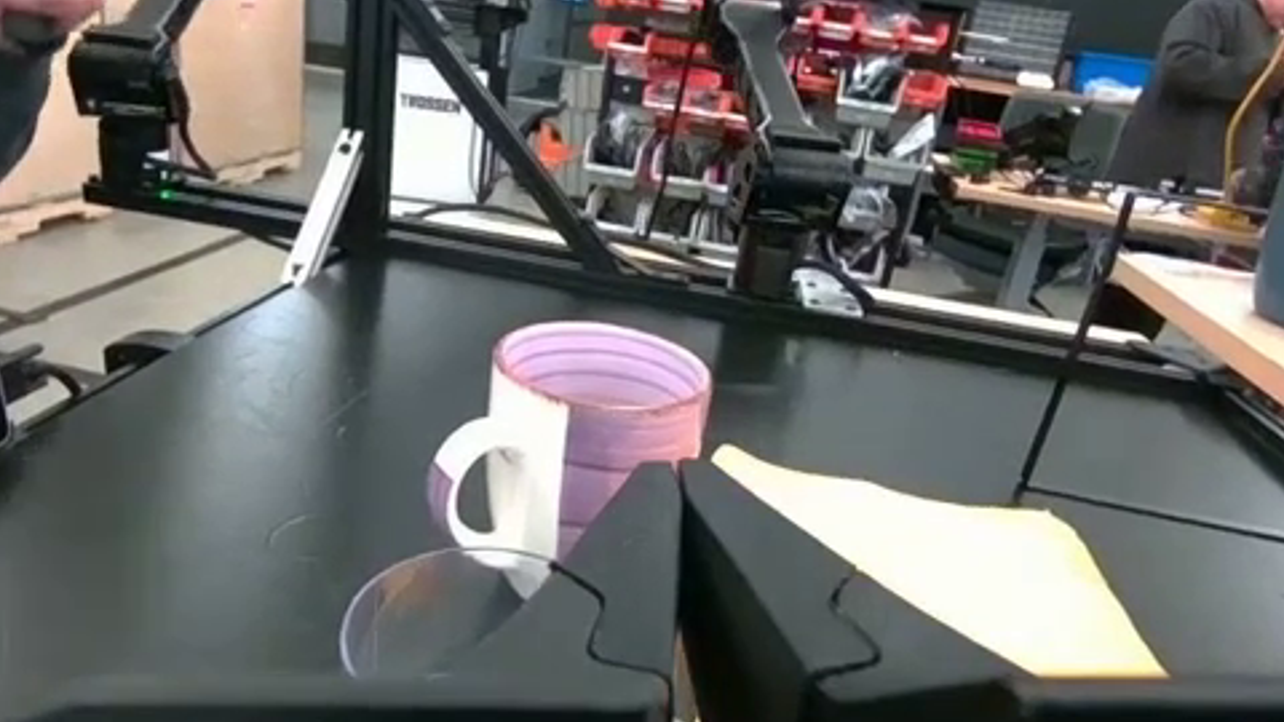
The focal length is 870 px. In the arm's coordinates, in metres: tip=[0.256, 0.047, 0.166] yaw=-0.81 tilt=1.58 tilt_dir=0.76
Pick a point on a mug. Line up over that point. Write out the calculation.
Mug: pixel (584, 434)
Spot straight below the gripper: below the picture
Offset right in the picture ≈ -0.003 m
Offset up in the picture ≈ 0.182 m
Picture right, in the arm's axes = (cos(yaw), sin(yaw)) = (cos(-0.81), sin(-0.81)) = (0.689, -0.724)
Picture up, in the arm's axes = (-sin(yaw), cos(yaw)) = (0.724, 0.689)
Move = offset right * picture right + offset up * picture up = -0.003 * (0.689, -0.724) + 0.182 * (0.724, 0.689) = (0.130, 0.128) m
Goal = tip + move = (0.256, 0.047) + (0.130, 0.128) = (0.386, 0.175) m
Distance to move = sqrt(0.130^2 + 0.128^2) = 0.182 m
Lined up before moving (within 0.02 m)? 0.182 >= 0.02, so no
